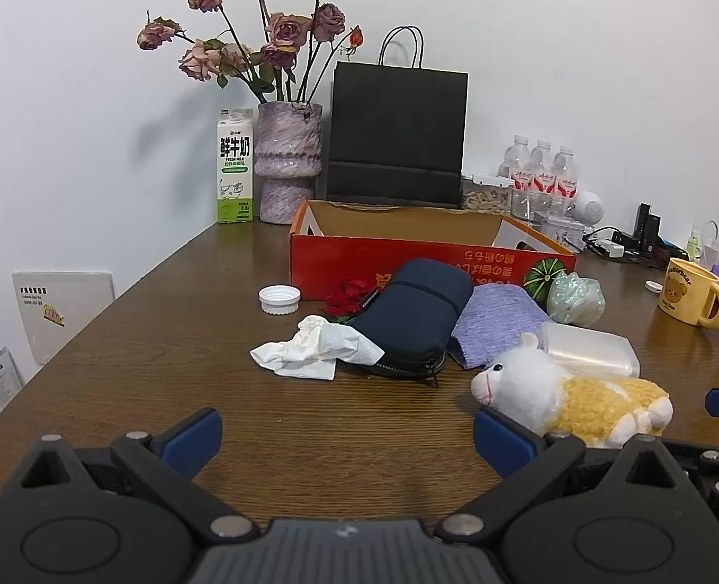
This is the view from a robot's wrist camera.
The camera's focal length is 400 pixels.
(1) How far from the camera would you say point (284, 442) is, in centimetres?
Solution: Approximately 22.2 centimetres.
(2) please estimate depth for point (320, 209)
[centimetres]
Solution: Approximately 60.5 centimetres.
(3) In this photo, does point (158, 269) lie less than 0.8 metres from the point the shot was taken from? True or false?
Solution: True.
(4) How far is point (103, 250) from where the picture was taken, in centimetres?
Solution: Approximately 88.1 centimetres.
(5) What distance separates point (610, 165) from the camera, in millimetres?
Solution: Approximately 818 millimetres.
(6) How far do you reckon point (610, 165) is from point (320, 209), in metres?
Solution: Approximately 0.752 metres.
